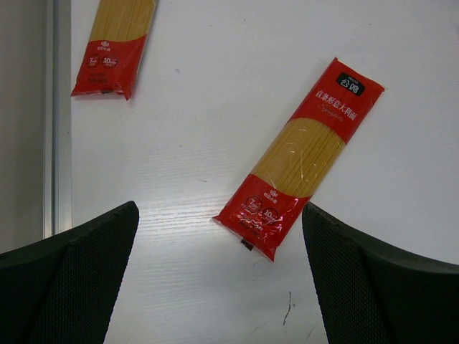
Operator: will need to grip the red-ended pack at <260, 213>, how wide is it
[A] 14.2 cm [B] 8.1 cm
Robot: B
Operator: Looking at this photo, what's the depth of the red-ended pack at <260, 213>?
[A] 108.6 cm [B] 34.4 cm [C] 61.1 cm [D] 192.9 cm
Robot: B
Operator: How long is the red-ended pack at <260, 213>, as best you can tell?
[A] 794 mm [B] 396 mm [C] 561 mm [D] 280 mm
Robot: D
